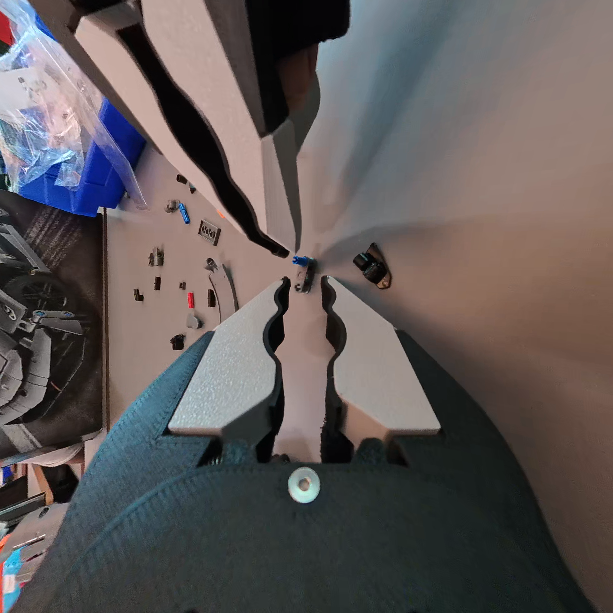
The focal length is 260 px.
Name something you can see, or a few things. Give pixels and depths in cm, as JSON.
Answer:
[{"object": "blue bin", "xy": [83, 185], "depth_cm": 33.8}, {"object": "blue pin", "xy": [299, 260], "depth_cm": 14.9}]

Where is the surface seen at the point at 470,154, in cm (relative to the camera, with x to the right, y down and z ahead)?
(6.9, -6.4, 10.8)

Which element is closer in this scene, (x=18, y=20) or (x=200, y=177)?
(x=200, y=177)

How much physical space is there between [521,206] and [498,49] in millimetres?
65

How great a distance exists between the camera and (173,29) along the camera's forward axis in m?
0.07

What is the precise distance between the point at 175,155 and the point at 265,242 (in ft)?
0.17

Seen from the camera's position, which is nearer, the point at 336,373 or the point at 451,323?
the point at 336,373

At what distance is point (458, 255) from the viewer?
0.11 metres

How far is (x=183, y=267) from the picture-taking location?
0.876 feet

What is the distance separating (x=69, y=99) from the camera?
31.0 centimetres

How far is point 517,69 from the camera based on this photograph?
99 mm

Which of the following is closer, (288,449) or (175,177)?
(288,449)

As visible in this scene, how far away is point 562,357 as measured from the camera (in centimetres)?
9.1

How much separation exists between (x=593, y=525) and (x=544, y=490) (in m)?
0.01

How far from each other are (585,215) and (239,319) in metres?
0.13

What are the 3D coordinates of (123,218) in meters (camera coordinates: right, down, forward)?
(-0.277, -0.133, 0.388)

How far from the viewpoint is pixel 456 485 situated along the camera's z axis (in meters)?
0.05

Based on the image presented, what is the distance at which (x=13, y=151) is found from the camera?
1.047ft
